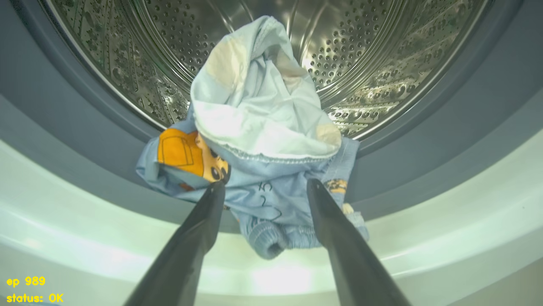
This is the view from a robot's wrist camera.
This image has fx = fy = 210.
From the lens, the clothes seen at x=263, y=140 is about 14.3 cm away.
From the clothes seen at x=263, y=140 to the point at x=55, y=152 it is 11.8 cm.
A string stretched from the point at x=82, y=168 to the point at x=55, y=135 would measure 2.3 cm.
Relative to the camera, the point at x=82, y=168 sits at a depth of 11.7 cm.
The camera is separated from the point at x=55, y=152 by 10.7 cm.
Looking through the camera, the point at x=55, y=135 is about 11.0 cm away.
